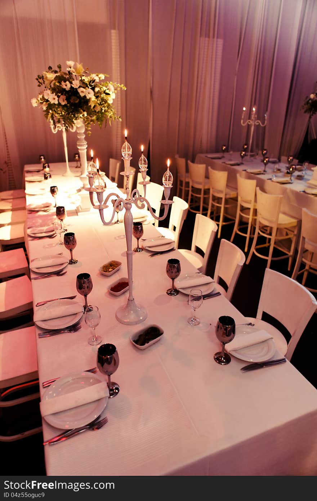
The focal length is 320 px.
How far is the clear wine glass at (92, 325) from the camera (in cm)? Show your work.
Opposite edges: (91, 305), (93, 345)
Physical size ≈ 16.6 cm
Size in pixels = √((93 - 91)² + (345 - 305)²) = 40 px
Distance from the camera = focal length · physical size / size in pixels = 320 · 16.6 / 40 = 132.8 cm
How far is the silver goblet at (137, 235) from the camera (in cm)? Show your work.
Opposite edges: (138, 221), (138, 252)
Physical size ≈ 19.2 cm
Size in pixels = 252 - 221 = 31 px
Distance from the camera = focal length · physical size / size in pixels = 320 · 19.2 / 31 = 198.2 cm
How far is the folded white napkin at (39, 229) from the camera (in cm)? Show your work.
Opposite edges: (27, 231), (53, 228)
Physical size ≈ 19.9 cm
Size in pixels = √((53 - 27)² + (231 - 228)²) = 26 px
Distance from the camera = focal length · physical size / size in pixels = 320 · 19.9 / 26 = 244.9 cm
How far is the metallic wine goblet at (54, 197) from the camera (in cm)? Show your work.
Opposite edges: (54, 185), (54, 207)
Physical size ≈ 18.2 cm
Size in pixels = 207 - 185 = 22 px
Distance from the camera = focal length · physical size / size in pixels = 320 · 18.2 / 22 = 264.7 cm
